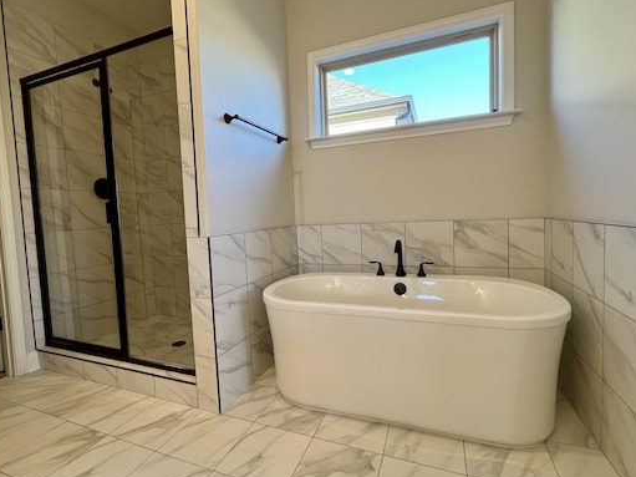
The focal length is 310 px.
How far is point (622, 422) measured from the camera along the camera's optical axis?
1168mm

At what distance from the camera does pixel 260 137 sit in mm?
1978

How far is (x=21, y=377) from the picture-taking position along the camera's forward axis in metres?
1.95

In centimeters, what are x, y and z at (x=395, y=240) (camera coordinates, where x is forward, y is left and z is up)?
(220, -52, -1)

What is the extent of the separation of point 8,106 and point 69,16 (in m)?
0.95

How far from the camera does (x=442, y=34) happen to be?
2054 mm

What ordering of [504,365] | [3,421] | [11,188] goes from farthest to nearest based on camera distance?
[11,188] → [3,421] → [504,365]

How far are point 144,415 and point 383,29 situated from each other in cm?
272

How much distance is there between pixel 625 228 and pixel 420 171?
1.14 m

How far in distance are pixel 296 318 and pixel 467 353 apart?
2.46ft

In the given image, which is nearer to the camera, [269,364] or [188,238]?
[188,238]

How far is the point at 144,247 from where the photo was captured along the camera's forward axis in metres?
2.93

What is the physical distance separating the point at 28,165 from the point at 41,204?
0.27m

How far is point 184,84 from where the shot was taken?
148 cm

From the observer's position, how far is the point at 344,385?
59.8 inches

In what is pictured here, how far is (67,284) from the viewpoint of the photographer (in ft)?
7.51

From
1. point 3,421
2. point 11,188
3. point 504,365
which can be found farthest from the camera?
point 11,188

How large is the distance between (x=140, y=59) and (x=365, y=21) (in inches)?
78.7

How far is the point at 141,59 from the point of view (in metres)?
2.72

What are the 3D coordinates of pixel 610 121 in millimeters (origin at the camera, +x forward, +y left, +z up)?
(1224, -1092, 440)

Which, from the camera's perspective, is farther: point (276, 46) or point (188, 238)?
point (276, 46)

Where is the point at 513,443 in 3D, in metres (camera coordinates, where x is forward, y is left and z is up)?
(1.31, -0.78, -0.82)

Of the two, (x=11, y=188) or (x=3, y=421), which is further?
(x=11, y=188)
